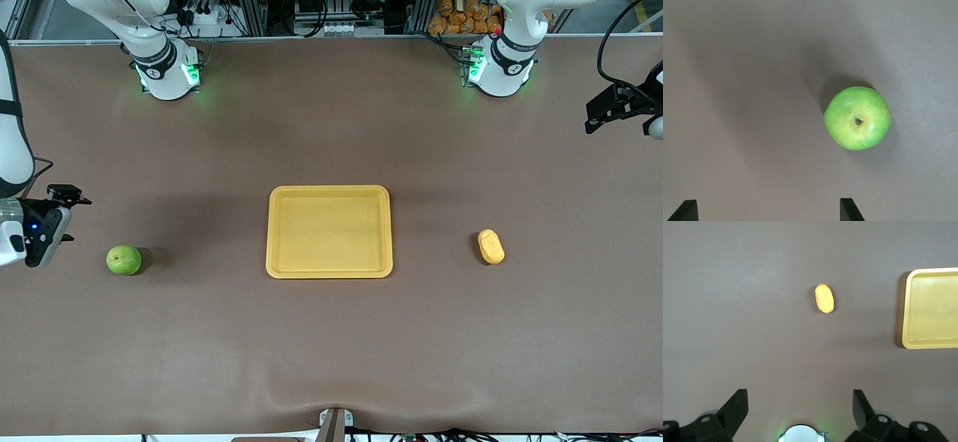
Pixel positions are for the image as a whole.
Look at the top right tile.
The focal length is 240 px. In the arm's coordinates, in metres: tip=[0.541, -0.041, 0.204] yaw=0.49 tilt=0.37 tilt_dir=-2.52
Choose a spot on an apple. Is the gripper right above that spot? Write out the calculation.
Apple: pixel (858, 119)
Going straight down, the gripper lands at: (826, 134)
Gap right in the image ≈ 0.047 m
Gap up in the image ≈ 0.036 m
Image right, in the arm's axes = (cos(yaw), sin(yaw)) = (cos(0.49), sin(0.49)) = (0.882, 0.471)
Image up, in the arm's axes = (-sin(yaw), cos(yaw)) = (-0.471, 0.882)
Move = gap right * image right + gap up * image up = 0.047 * (0.882, 0.471) + 0.036 * (-0.471, 0.882) = (0.024, 0.054) m
Target = tip + move = (0.541, -0.041) + (0.024, 0.054) = (0.565, 0.013) m
Distance to move = sqrt(0.024^2 + 0.054^2) = 0.059 m
Lined up (within 0.02 m)? 0.059 >= 0.02, so no
